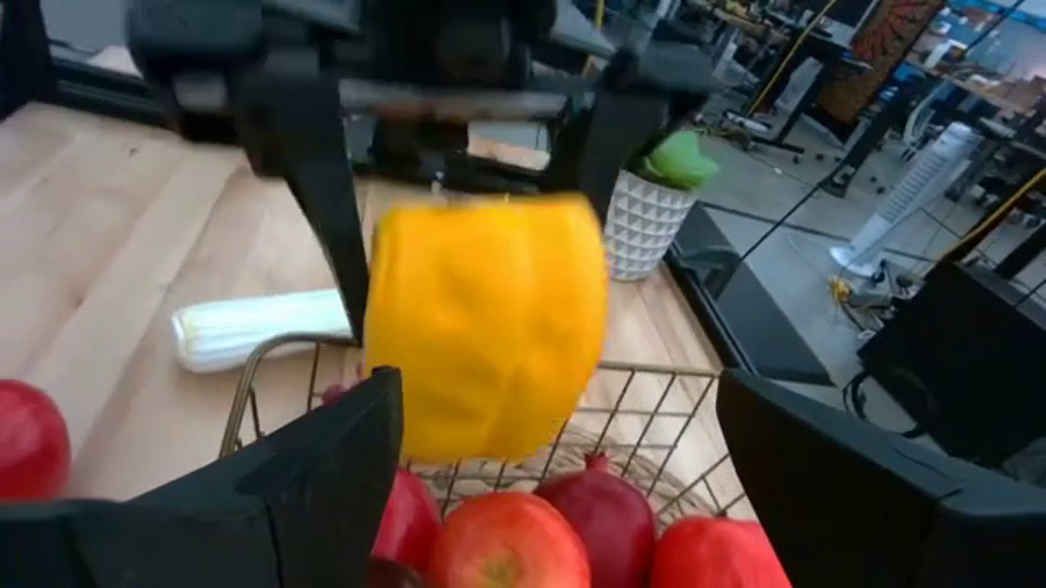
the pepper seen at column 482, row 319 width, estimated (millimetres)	63
